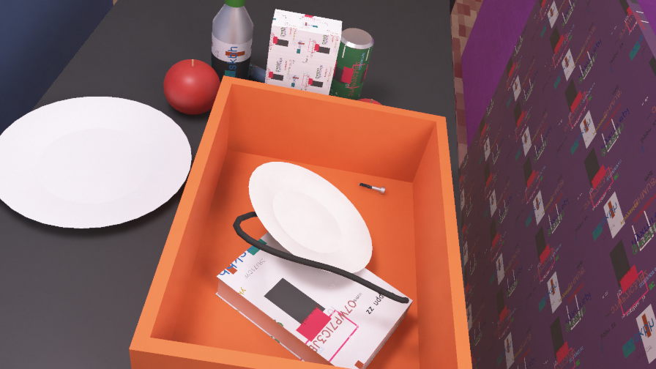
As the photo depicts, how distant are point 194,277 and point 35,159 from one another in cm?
27.8

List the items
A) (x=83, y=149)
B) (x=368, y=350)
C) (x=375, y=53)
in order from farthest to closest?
(x=375, y=53) → (x=83, y=149) → (x=368, y=350)

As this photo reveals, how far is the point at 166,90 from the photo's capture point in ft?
2.826

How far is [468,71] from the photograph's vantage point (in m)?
2.599

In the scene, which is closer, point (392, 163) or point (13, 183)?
point (13, 183)

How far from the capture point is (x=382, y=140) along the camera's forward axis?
0.824 metres

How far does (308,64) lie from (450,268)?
345mm

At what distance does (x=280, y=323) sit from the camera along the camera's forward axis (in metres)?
0.635

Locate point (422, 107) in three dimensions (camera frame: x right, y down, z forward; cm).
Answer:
(16.1, -13.1, 101.7)

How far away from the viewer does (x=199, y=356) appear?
1.662 feet

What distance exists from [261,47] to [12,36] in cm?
46.2

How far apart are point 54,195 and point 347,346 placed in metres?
0.409

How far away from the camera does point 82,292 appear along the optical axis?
0.663m

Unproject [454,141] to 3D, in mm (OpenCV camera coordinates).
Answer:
(204, -69, 966)

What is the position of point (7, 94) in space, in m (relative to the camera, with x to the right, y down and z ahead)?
(-0.600, -0.169, 1.121)

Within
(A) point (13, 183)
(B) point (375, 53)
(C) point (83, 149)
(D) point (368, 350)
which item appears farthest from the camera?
(B) point (375, 53)

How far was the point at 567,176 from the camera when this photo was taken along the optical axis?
1036mm

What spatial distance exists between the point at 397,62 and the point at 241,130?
0.397 meters

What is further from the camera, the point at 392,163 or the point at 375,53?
the point at 375,53

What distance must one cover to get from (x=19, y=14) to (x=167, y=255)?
0.775 m

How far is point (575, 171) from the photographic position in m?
1.009

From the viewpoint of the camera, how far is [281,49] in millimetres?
791

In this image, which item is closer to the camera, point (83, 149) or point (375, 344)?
point (375, 344)
